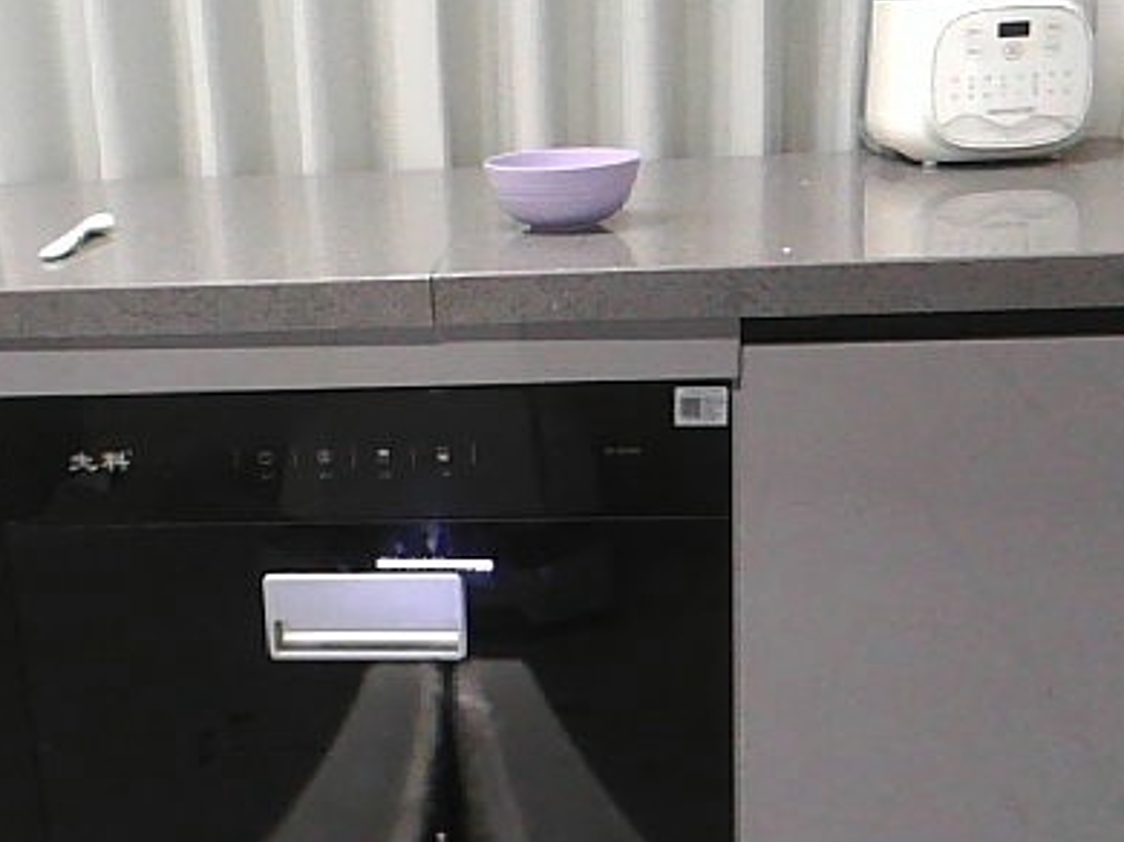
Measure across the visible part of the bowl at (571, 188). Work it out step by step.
Actual size ~ 11.1 cm
Edges: (494, 188), (629, 188)
Apparent size = 629 - 494 = 135 px
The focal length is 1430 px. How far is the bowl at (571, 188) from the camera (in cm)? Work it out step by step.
Distance = focal length * actual size / apparent size = 1430 * 11.1 / 135 = 117.6 cm
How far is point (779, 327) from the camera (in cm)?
104.3
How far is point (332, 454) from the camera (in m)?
1.114
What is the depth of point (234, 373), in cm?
110.0
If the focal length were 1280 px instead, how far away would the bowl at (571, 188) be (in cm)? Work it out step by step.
Distance = focal length * actual size / apparent size = 1280 * 11.1 / 135 = 105.2 cm
